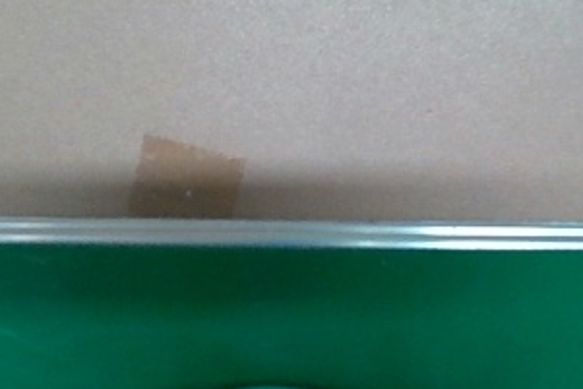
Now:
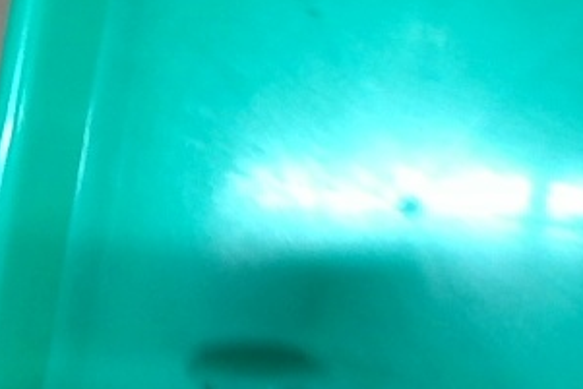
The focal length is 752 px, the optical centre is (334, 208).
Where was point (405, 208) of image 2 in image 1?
out of view
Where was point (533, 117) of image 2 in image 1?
out of view
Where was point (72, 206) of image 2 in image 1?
out of view
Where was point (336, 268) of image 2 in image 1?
out of view
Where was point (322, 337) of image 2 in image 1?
out of view
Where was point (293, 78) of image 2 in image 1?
out of view
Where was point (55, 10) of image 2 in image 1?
out of view
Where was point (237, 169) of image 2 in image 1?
out of view
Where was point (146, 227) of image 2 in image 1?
out of view
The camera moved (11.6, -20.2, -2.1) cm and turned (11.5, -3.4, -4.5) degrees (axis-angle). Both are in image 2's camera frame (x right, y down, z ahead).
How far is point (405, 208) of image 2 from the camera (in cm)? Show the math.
Match in image 1: out of view, so can't triangulate
Depth ≈ 23.6 cm
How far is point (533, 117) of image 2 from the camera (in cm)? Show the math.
Match in image 1: out of view, so can't triangulate
Depth ≈ 23.5 cm
